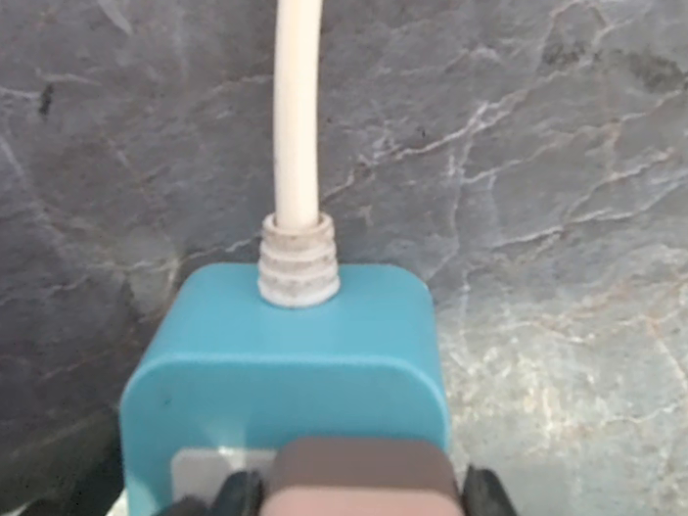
Q1. From the camera, how far is the point at (147,163)? In cm, please. No need to be exact. Return JSON.
A1. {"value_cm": 12}

Q2. From the camera, how far is the point at (291,137)? In cm, please. No need to be exact. Return JSON.
A2. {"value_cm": 11}

Q3. From the camera, how far is the point at (549,211)? In cm, please. No need to be exact. Return JSON.
A3. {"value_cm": 12}

Q4. From the camera, how far is the point at (394,236)? In cm, please. No need to be exact. Return JSON.
A4. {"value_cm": 12}

